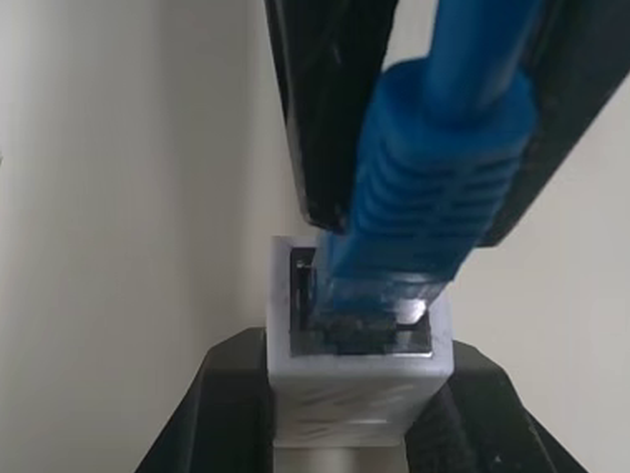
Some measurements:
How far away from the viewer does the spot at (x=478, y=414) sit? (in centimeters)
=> 7.2 cm
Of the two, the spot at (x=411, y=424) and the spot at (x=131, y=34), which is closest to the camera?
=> the spot at (x=411, y=424)
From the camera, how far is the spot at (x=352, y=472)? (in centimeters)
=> 9.3 cm
